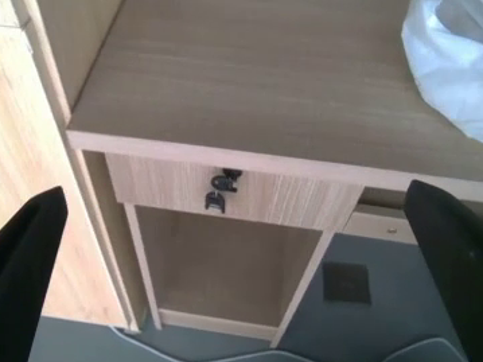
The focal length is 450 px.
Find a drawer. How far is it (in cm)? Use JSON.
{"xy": [283, 201], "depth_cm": 52.9}
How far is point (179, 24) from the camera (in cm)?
55.6
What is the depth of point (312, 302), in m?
1.128
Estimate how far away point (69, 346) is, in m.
1.064
